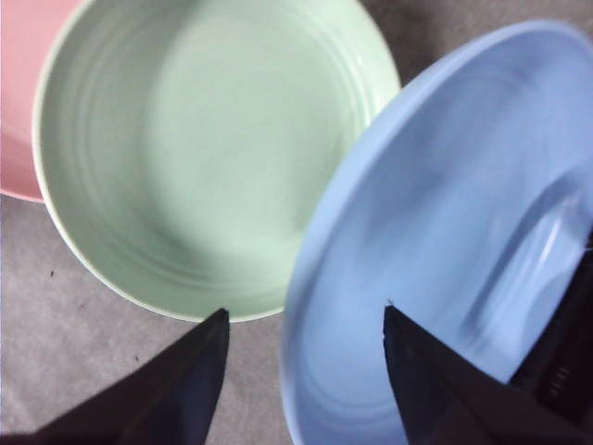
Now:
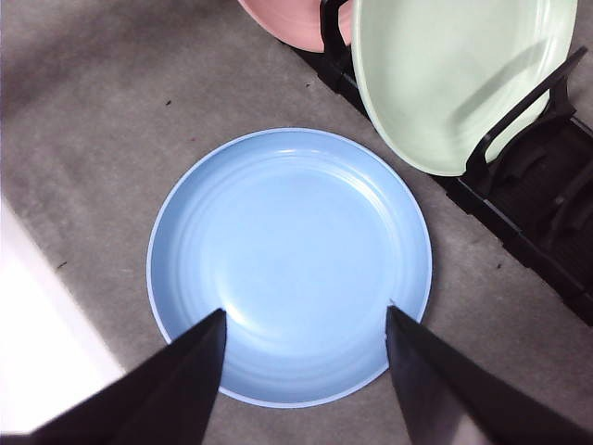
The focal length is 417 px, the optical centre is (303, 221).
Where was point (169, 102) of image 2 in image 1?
[51, 273]
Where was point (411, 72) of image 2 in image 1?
[215, 216]
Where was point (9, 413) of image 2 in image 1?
out of view
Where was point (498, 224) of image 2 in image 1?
hidden
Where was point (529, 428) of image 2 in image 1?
on the gripper
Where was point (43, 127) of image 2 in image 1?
out of view
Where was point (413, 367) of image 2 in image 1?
on the gripper
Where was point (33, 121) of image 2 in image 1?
out of view
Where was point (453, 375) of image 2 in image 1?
on the gripper
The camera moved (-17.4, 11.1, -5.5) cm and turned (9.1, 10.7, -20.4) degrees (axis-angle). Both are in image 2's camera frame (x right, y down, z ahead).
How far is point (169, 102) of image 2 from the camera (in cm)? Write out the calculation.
Same point in image 1: (51, 273)
Lens distortion: small
Without the rotation = (51, 273) rotated by (-9.1, -10.7, 20.4) degrees = (-90, 230)
Shift in x = -90 - 169 = -259 px
Pixels from centre = -90 - 303 = -393 px
Depth = (focal length · move right - pixels from centre · move ahead) / shift = (417 · (-17.4) - (-393) · (-5.5)) / (-259) = (-7255.8 - 2161.5) / (-259) = -9417.3 / (-259) = 36.4 cm
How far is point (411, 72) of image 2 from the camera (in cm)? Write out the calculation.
Same point in image 1: (215, 216)
Lens distortion: small
Without the rotation = (215, 216) rotated by (-9.1, -10.7, 20.4) degrees = (126, 236)
Shift in x = 126 - 411 = -285 px
Pixels from centre = 126 - 303 = -177 px
Depth = (focal length · move right - pixels from centre · move ahead) / shift = (417 · (-17.4) - (-177) · (-5.5)) / (-285) = (-7255.8 - 973.5) / (-285) = -8229.3 / (-285) = 28.9 cm
